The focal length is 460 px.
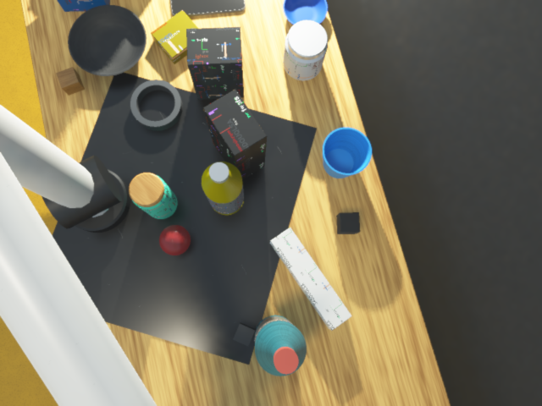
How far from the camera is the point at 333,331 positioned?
2.828 feet

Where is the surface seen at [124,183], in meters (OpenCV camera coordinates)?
(-0.283, -0.038, 0.888)

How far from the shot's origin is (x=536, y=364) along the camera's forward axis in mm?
701

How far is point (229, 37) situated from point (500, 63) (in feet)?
1.43

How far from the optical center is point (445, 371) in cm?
108.6

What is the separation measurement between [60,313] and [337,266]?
0.57 metres

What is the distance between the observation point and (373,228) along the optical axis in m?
0.90

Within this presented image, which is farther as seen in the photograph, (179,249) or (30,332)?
(179,249)

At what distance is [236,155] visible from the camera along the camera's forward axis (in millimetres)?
729

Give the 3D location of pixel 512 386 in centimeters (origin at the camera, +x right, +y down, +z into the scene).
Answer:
(41.6, 31.7, 78.9)

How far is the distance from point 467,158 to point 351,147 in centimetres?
22.8

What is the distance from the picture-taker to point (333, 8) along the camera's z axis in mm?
1234

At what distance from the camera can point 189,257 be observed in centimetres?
87.6

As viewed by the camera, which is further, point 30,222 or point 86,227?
point 86,227

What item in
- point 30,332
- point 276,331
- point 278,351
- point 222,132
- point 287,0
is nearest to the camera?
point 30,332

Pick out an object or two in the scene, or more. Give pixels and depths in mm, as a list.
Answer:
- cup (345, 152): 923 mm
- box (236, 134): 732 mm
- bowl (305, 10): 978 mm

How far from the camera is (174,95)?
910 mm

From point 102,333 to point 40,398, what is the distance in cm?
135.1
